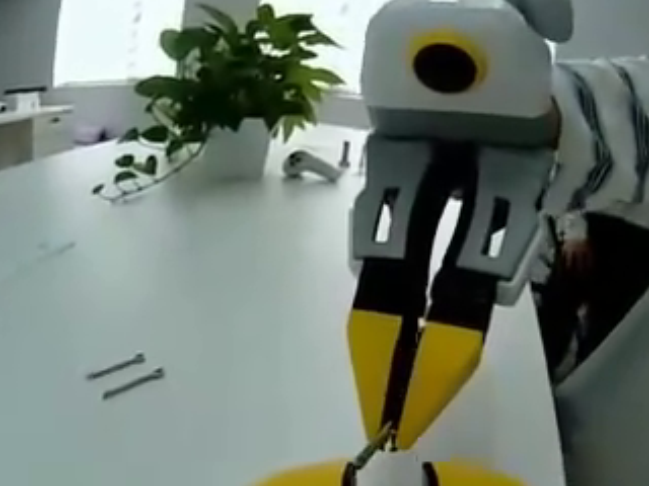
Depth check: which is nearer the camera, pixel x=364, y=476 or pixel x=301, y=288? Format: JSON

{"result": "pixel x=364, y=476"}

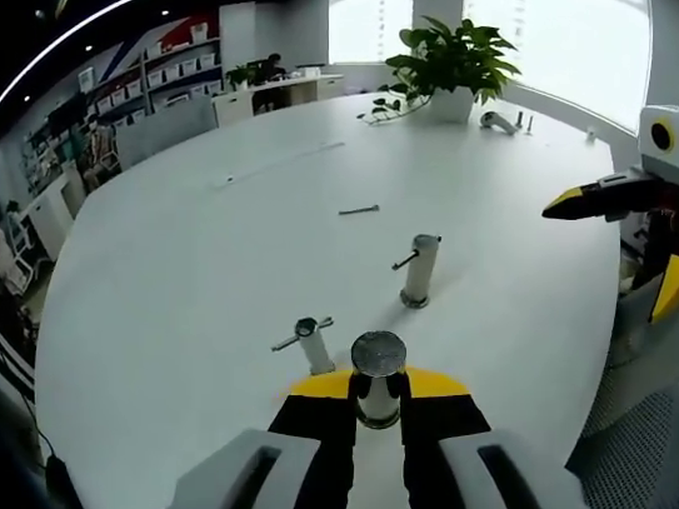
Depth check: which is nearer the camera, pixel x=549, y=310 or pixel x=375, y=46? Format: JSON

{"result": "pixel x=549, y=310"}

